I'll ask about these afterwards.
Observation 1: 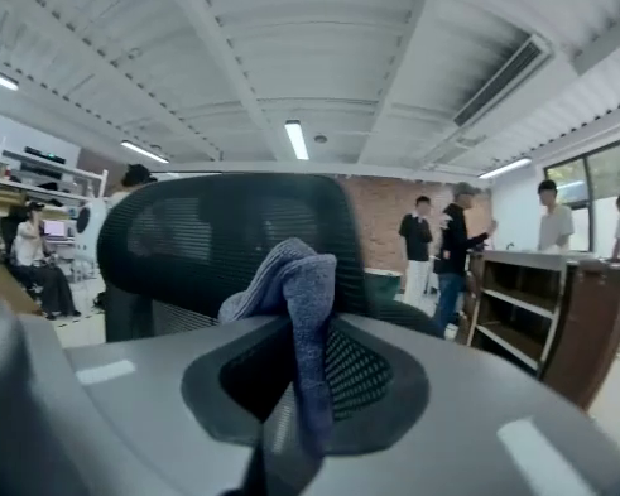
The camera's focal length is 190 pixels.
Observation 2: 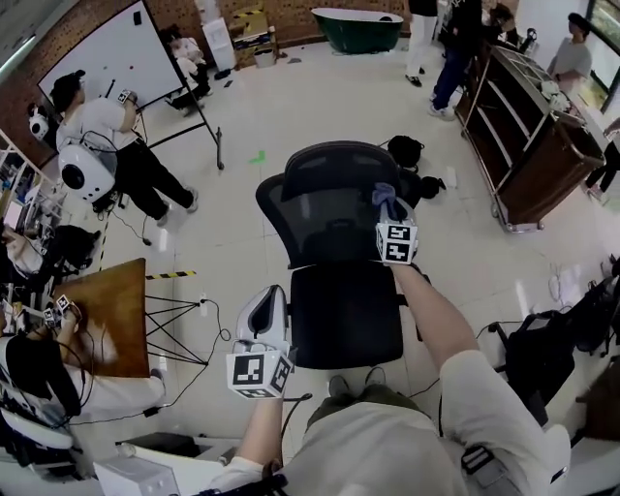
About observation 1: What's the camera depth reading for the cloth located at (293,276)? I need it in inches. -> 3.9 in
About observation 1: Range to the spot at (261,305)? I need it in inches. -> 4.1 in
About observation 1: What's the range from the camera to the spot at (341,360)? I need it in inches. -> 3.5 in
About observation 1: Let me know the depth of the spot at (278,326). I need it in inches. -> 3.7 in
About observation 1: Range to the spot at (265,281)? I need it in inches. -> 4.0 in
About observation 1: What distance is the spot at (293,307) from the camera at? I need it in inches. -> 3.9 in
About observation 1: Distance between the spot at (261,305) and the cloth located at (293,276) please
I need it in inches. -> 1.0 in
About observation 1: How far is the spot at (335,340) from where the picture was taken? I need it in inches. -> 3.8 in
